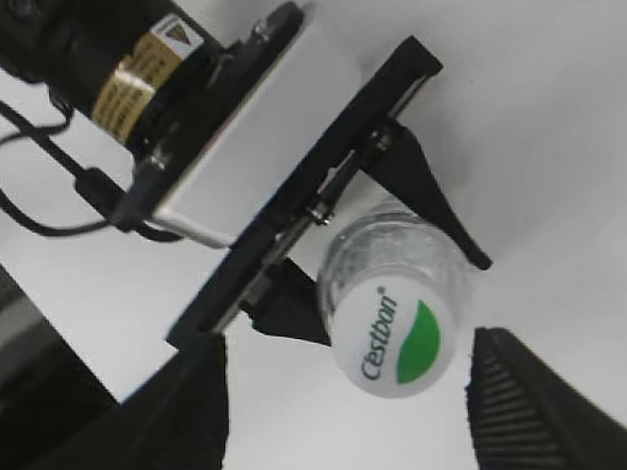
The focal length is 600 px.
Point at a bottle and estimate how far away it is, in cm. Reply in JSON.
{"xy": [394, 274], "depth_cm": 14.8}
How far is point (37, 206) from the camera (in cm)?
32.9
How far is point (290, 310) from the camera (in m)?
0.234
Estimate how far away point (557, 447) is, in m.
0.078
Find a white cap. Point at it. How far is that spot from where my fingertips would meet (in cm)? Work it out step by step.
Where the fingertips would meet: pixel (352, 375), depth ~ 12.1 cm
White cap: pixel (392, 326), depth ~ 14.6 cm
Forward = object depth - fingertip depth = 14.6 - 12.1 = 2.5 cm
Right of the fingertips ~ 0.9 cm
Down from the fingertips ~ -0.7 cm
Total distance = sqrt(forward**2 + right**2 + down**2) = sqrt(2.5**2 + 0.9**2 + (-0.7)**2) = 2.7 cm
